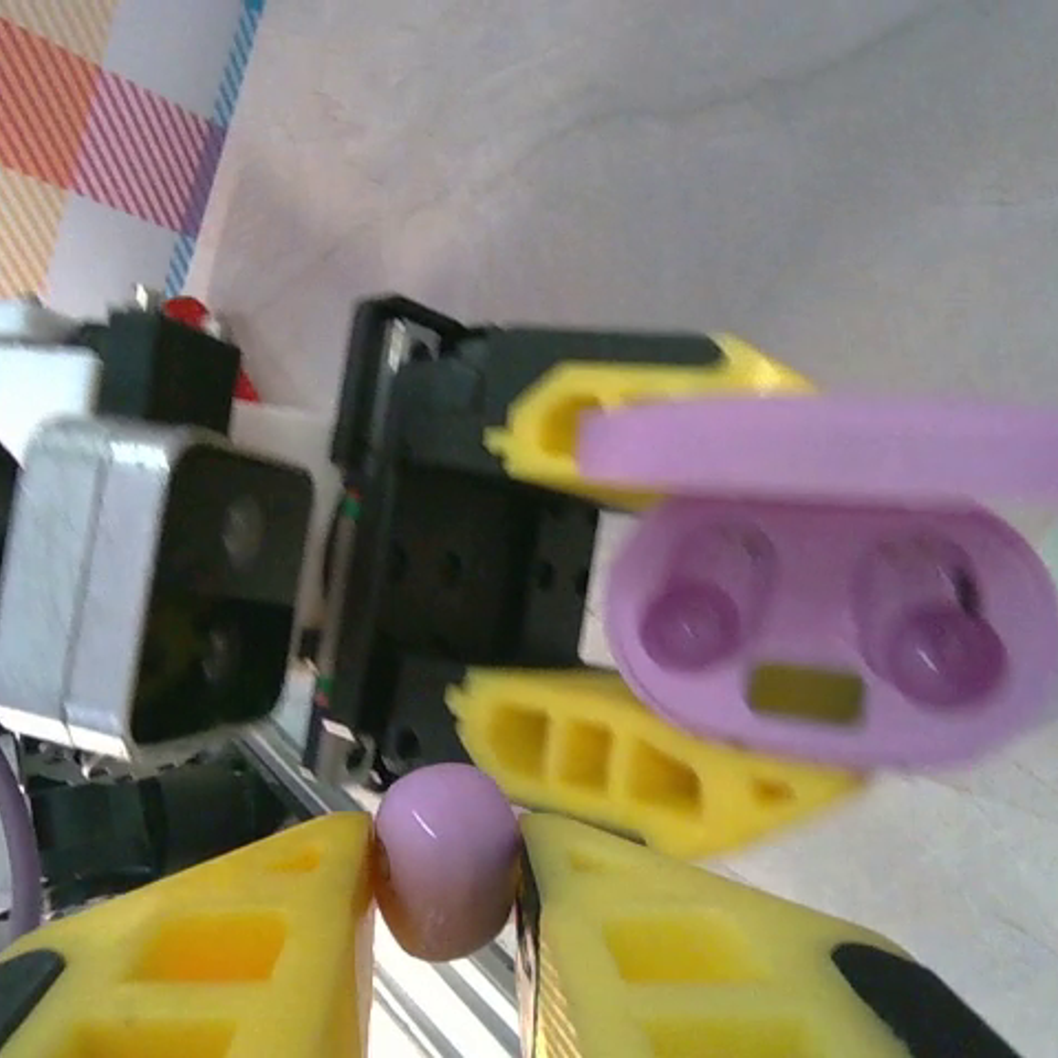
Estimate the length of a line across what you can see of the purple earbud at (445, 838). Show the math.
Actual span: about 2.0 cm
Endpoints: (445, 763), (445, 962)
Span in the image = 962 - 763 = 199 px
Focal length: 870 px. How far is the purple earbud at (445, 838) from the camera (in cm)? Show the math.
Distance = focal length * actual span / span in the image = 870 * 2.0 / 199 = 8.7 cm
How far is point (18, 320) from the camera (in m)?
0.13
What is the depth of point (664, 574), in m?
0.13
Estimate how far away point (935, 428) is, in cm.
8.5
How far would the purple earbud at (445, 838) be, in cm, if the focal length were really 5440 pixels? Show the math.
Distance = focal length * actual span / span in the image = 5440 * 2.0 / 199 = 54.7 cm
